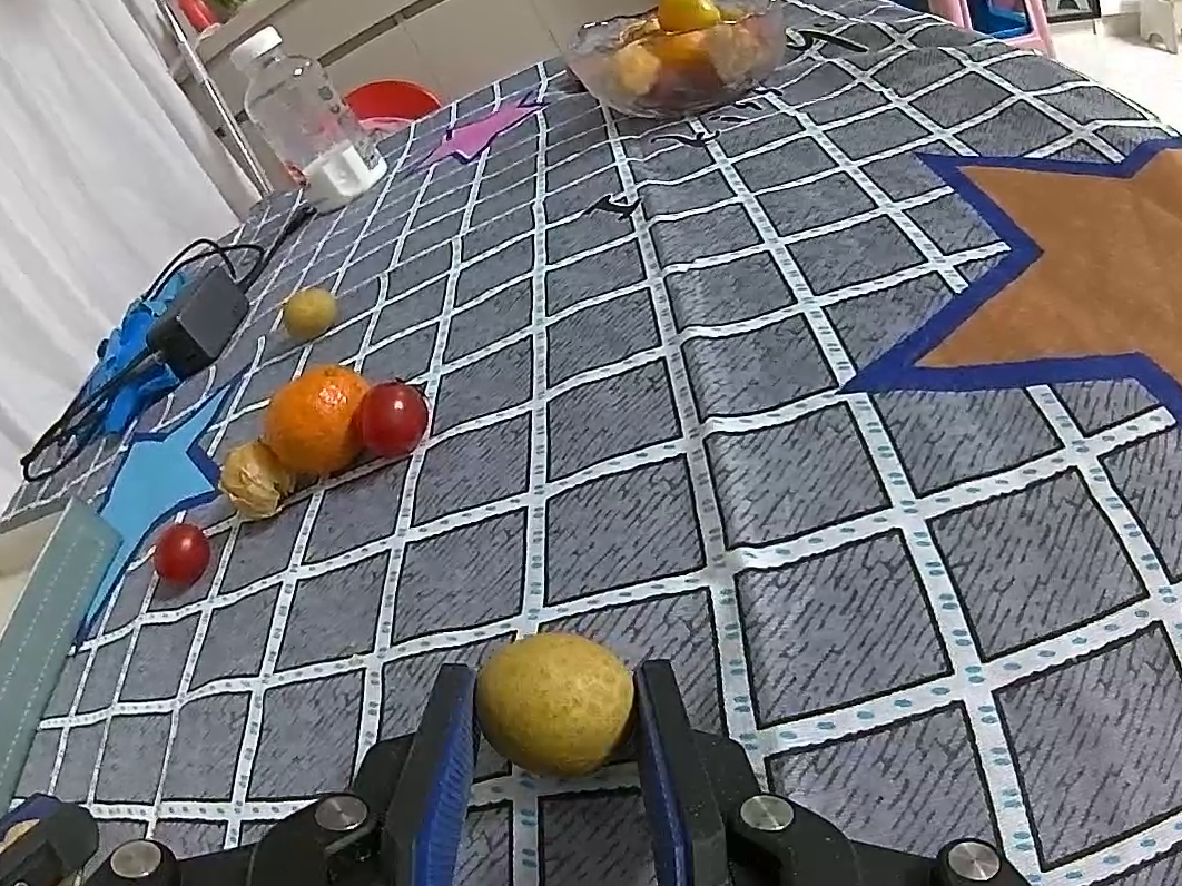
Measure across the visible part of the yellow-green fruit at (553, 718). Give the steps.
Real span ≈ 2.4 cm
Edge pixels: (553, 632), (553, 774)
Span in the image = 774 − 632 = 142 px
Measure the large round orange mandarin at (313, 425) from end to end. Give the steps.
Real span ≈ 3.6 cm
Edge pixels: (309, 474), (319, 366)
Span in the image = √((319 − 309)² + (474 − 366)²) = 108 px
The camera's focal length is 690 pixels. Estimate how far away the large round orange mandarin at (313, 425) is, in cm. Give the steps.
Depth = focal length × real span ÷ span in the image = 690 × 3.6 ÷ 108 = 23.0 cm
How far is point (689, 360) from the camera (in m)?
0.182
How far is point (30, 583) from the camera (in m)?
0.236
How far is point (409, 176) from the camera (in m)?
0.447
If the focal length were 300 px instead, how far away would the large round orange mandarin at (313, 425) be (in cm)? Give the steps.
Depth = focal length × real span ÷ span in the image = 300 × 3.6 ÷ 108 = 10.0 cm
